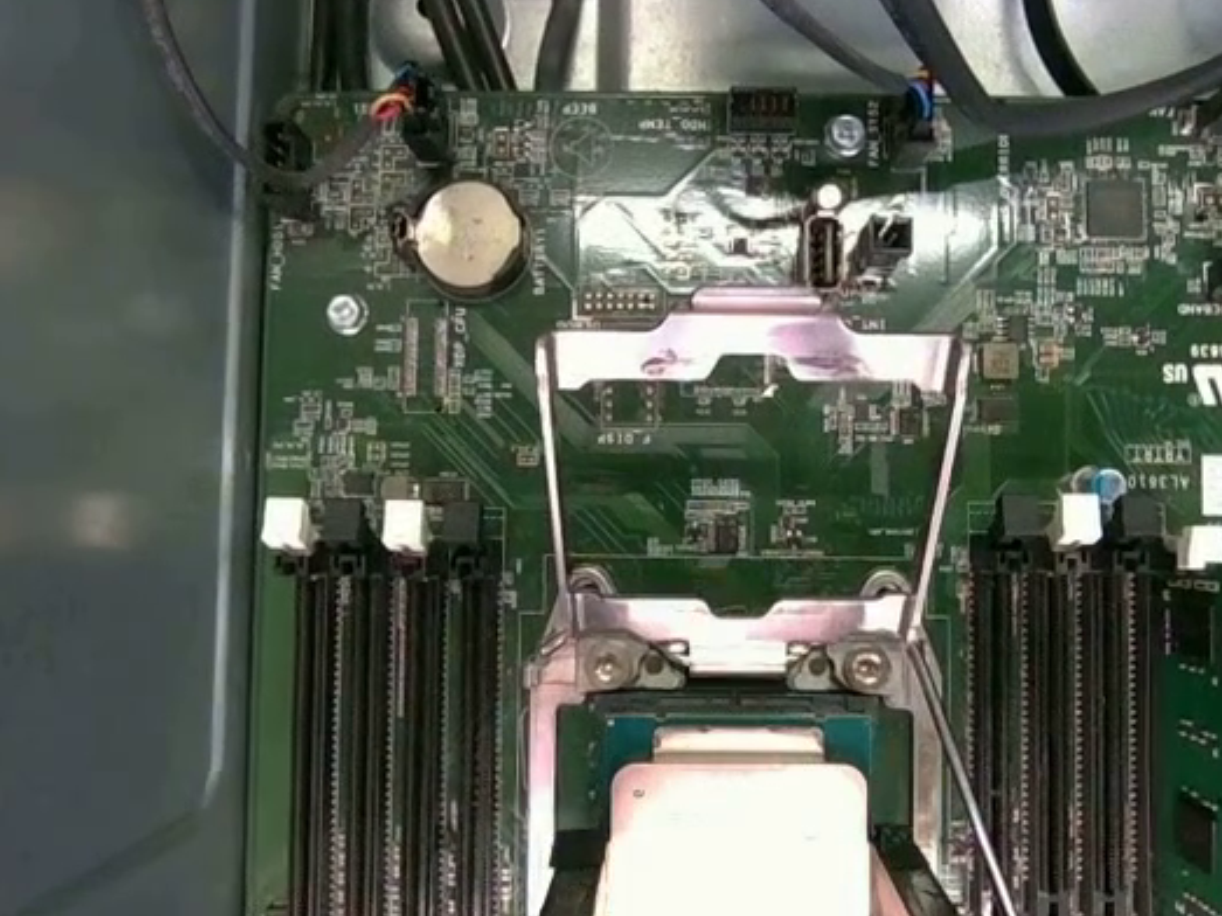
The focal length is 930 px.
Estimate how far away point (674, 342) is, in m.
0.128
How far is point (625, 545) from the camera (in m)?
0.173
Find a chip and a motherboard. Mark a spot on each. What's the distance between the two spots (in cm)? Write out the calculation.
Chip: pixel (1113, 202), depth: about 17.6 cm
Motherboard: pixel (1174, 454), depth: about 17.4 cm
Offset across the image: about 4.9 cm
Depth offset = 17.6 - 17.4 = 0.2 cm
Total distance = sqrt(offset across the image^2 + depth offset^2) = sqrt(4.9^2 + 0.2^2) = 4.9 cm
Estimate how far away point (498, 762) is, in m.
0.169
